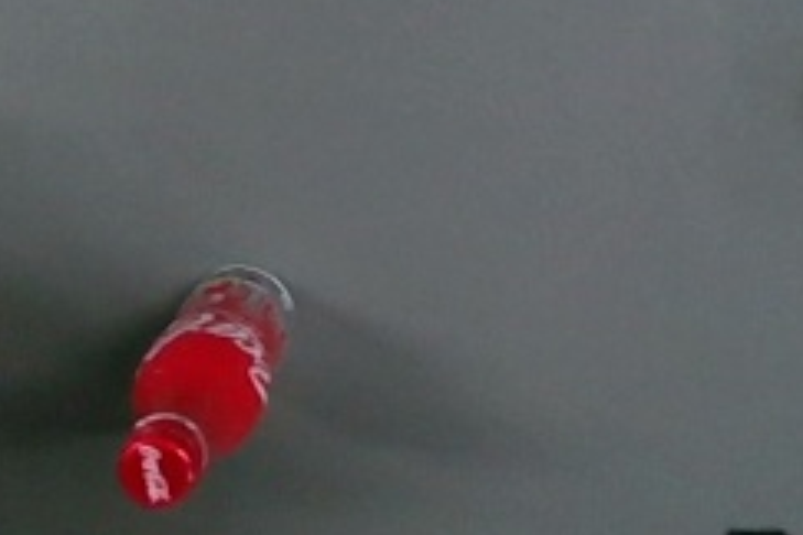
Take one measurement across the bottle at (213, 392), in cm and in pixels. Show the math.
Physical size ≈ 5.1 cm
Endpoints: (143, 358), (259, 415)
Size in pixels = √((259 - 143)² + (415 - 358)²) = 129 px
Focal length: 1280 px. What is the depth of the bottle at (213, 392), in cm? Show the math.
Distance = focal length · physical size / size in pixels = 1280 · 5.1 / 129 = 50.6 cm
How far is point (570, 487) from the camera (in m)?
0.633
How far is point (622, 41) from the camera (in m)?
0.602
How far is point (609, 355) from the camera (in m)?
0.623
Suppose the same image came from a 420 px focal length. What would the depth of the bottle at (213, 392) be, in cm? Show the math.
Distance = focal length · physical size / size in pixels = 420 · 5.1 / 129 = 16.6 cm
